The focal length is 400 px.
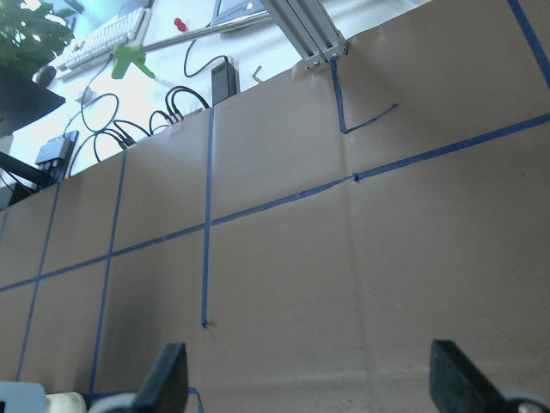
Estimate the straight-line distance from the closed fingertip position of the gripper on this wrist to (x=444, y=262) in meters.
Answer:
0.31

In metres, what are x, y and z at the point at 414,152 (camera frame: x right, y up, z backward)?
(0.169, 0.066, -0.491)

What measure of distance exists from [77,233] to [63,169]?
364mm

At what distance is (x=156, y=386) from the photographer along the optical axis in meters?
0.12

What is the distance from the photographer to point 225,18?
0.90 metres

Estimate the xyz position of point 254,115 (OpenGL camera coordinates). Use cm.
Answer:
(-3.7, 15.2, -67.1)

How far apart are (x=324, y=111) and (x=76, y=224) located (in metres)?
0.59

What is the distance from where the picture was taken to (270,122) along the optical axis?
64.5 cm

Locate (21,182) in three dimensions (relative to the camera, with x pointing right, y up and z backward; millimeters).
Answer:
(-726, 67, -1135)

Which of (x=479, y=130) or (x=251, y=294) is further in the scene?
(x=251, y=294)

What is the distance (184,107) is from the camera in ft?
2.88

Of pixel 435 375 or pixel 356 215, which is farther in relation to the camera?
pixel 356 215

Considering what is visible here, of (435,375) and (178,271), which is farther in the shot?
(178,271)

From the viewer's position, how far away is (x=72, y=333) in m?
0.73

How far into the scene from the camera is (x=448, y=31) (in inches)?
20.70

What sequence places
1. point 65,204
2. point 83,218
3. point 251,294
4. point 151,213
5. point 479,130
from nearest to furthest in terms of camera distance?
point 479,130 < point 251,294 < point 151,213 < point 83,218 < point 65,204

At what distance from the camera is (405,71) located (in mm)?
540

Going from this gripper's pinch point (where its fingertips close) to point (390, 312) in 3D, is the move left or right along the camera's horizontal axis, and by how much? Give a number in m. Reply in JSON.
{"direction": "right", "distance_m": 0.113}

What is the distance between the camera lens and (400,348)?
0.42 meters

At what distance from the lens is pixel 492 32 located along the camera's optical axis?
49.2cm

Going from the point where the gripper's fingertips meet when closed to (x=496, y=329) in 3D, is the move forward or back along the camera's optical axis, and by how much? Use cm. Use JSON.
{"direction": "forward", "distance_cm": 22.0}

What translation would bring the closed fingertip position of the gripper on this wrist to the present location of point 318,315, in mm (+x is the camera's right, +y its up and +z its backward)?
(38, -74, -323)

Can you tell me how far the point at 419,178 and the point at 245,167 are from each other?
276 mm

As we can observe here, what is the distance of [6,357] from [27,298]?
12.1cm

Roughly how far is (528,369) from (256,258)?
1.103 ft

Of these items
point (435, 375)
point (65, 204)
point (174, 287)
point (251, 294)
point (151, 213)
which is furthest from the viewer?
point (65, 204)

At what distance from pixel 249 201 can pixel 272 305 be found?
16.5 centimetres
